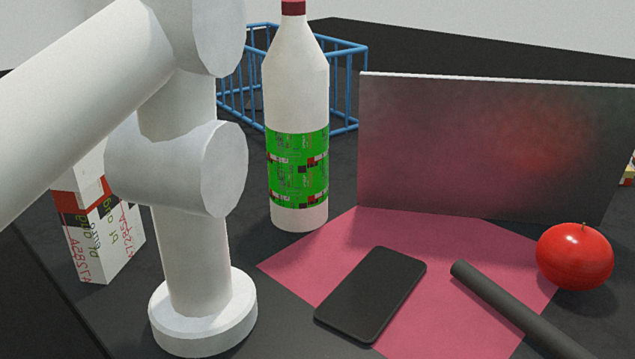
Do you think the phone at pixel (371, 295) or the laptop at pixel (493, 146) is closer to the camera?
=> The phone.
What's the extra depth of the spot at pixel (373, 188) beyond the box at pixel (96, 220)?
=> 16.2 centimeters.
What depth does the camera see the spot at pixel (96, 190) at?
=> 51.7 centimeters.
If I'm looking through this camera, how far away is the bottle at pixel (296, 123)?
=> 57.1 centimeters.
